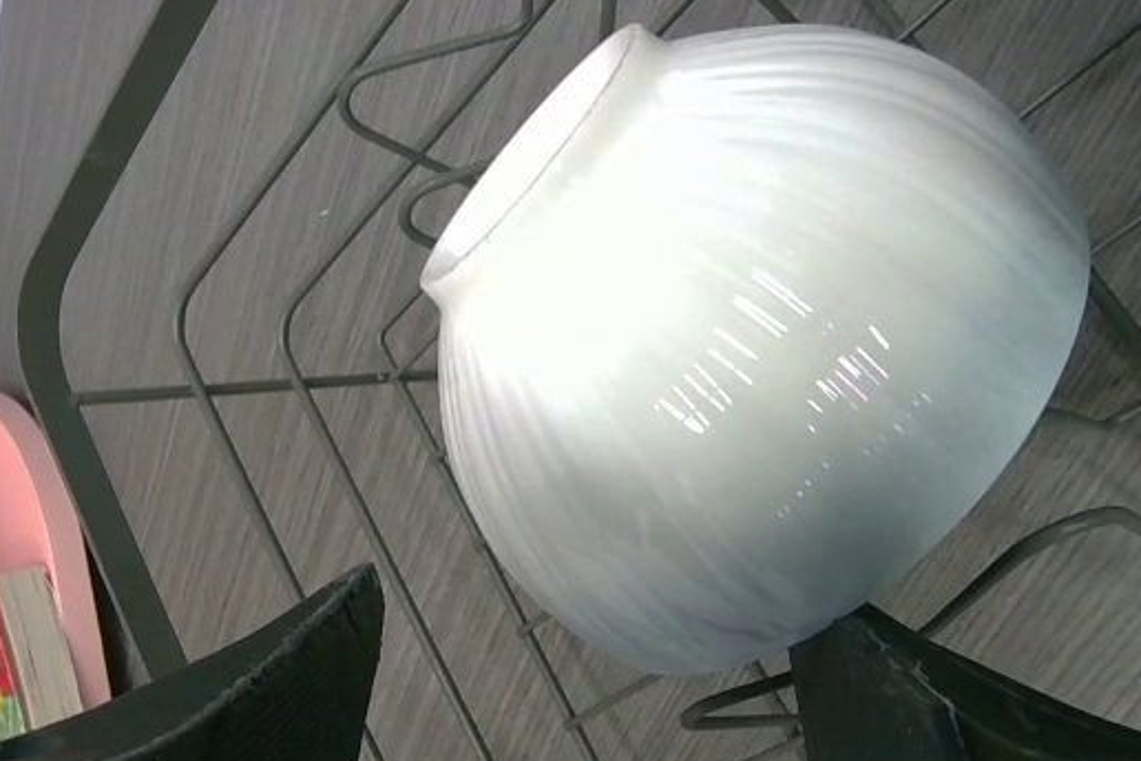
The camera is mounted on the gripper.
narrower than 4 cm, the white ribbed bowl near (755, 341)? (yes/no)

no

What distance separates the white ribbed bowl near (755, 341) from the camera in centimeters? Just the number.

10.7

